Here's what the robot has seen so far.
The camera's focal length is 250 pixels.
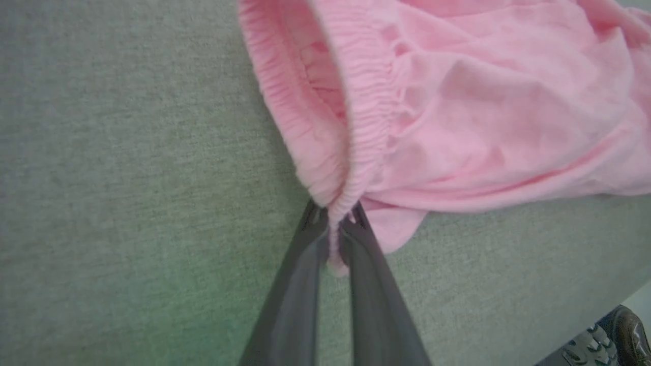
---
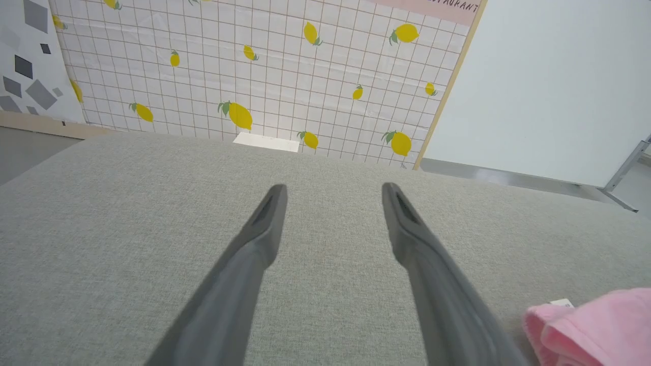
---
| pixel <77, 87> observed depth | 81 cm |
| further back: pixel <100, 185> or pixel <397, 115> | pixel <397, 115> |
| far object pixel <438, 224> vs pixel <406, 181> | pixel <406, 181> |
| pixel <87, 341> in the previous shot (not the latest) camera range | 8 cm |
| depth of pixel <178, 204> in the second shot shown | 26 cm |
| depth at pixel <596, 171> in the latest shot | 119 cm |
